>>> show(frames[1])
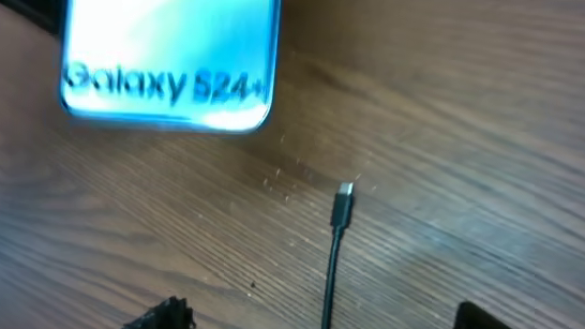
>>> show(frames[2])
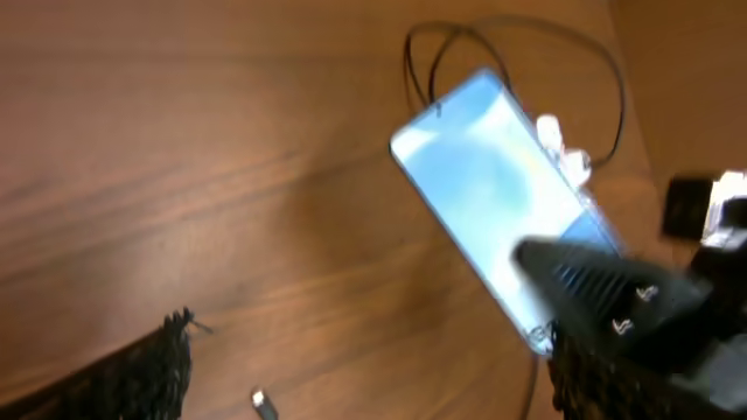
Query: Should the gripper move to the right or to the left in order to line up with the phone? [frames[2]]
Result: right
